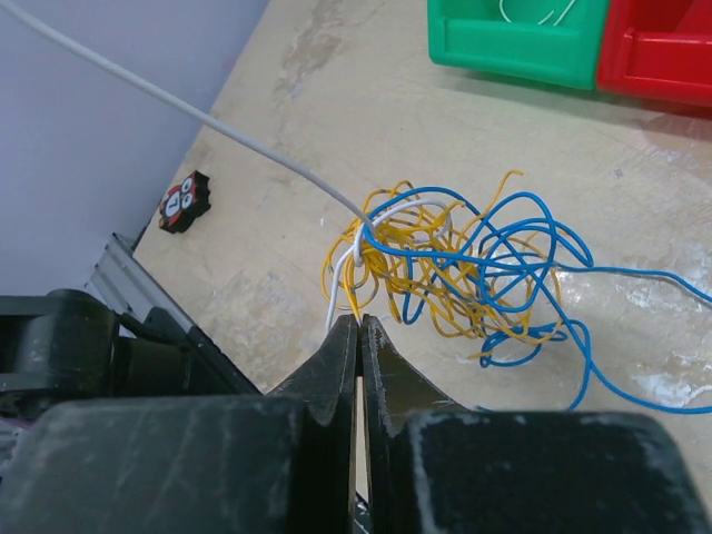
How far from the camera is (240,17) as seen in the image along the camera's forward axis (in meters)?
0.587

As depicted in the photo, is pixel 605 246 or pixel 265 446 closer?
pixel 265 446

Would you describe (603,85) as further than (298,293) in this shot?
No

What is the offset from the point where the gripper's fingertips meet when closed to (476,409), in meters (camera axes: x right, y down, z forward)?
(0.010, -0.008, -0.116)

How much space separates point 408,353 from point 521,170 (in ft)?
0.442

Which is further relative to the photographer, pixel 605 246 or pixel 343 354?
pixel 605 246

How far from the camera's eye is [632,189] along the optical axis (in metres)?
0.231

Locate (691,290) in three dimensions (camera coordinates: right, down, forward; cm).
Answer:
(15.3, 0.8, 20.2)

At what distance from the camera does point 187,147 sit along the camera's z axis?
605mm

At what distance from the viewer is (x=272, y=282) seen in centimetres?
37.8

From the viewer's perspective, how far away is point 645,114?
23.9cm

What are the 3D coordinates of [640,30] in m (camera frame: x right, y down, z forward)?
(0.134, -0.118, 0.210)

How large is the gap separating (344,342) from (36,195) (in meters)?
0.565

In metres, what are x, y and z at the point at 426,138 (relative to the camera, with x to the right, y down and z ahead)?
(0.046, -0.101, 0.327)

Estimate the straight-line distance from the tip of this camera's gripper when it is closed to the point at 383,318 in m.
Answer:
0.152

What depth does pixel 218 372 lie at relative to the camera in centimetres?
37.3

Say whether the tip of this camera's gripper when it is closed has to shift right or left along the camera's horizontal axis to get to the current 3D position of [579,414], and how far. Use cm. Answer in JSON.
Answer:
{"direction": "right", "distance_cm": 1.8}

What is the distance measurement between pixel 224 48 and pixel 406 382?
2.072ft

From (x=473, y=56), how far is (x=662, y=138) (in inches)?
4.87

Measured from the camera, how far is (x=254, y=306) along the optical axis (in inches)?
15.04

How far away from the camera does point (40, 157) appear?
501 mm

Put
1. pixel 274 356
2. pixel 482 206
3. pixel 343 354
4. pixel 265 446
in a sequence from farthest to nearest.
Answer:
pixel 274 356 > pixel 482 206 > pixel 343 354 > pixel 265 446

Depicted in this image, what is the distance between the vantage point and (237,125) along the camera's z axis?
50.0 centimetres

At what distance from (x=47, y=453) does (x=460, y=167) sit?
0.296 metres

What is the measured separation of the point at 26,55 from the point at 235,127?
22.7 cm

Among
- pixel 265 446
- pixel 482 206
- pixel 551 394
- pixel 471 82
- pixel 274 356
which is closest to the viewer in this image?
pixel 265 446

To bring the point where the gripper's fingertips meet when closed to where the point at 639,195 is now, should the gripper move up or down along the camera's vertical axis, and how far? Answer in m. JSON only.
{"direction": "up", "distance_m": 0.059}
